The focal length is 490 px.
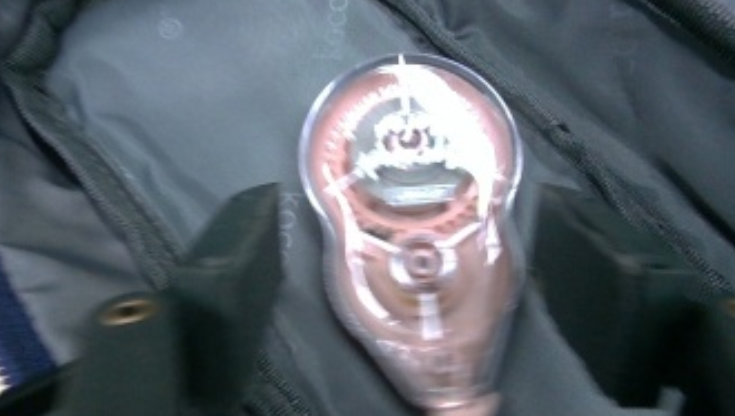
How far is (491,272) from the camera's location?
11.1 centimetres

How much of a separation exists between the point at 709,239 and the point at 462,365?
0.215 feet

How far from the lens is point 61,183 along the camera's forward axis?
11.3cm

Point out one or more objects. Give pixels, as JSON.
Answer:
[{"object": "clear correction-tape dispenser", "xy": [408, 225]}]

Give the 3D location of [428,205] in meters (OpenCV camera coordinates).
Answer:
(0.015, -0.001, 0.119)

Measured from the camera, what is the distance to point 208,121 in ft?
0.448

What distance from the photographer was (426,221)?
0.386 feet

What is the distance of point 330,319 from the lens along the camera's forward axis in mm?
109

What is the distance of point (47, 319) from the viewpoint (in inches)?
3.40

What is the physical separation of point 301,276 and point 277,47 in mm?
73

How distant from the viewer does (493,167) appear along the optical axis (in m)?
0.120

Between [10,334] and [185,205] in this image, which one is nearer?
[10,334]

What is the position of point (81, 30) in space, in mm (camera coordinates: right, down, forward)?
(-81, -50, 133)

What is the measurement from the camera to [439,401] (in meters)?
0.109

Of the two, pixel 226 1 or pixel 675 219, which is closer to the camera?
pixel 675 219

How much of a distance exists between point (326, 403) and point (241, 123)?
78 mm

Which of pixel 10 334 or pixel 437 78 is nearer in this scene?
pixel 10 334

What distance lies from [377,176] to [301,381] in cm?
5.1
